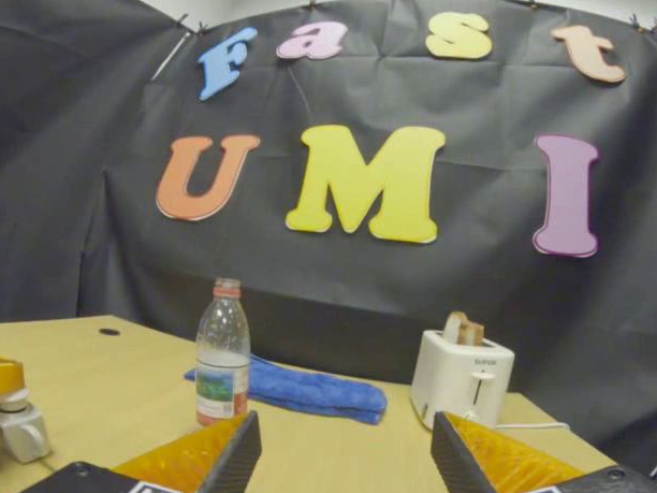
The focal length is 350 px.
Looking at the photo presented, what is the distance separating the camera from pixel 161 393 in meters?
0.478

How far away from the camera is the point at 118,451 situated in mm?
276

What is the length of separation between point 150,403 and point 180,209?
69.9cm

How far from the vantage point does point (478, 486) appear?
73mm

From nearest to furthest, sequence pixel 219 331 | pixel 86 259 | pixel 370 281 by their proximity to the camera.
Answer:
1. pixel 219 331
2. pixel 370 281
3. pixel 86 259

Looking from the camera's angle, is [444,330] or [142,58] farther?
[142,58]

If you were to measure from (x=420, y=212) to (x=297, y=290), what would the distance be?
13.70 inches

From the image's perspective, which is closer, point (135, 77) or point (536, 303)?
point (536, 303)

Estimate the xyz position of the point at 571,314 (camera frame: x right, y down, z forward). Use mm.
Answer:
(505, 153, 571)

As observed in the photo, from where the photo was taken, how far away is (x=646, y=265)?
0.500m

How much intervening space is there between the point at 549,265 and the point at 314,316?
53.8 cm

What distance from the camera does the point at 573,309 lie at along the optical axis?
1.869 feet

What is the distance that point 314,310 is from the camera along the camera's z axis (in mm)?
773

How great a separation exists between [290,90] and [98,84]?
2.849 ft

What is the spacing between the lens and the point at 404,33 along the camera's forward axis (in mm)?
907

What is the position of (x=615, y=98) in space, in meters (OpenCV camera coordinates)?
(0.757, -0.479, 0.594)

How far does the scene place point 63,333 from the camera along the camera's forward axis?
25.35 inches
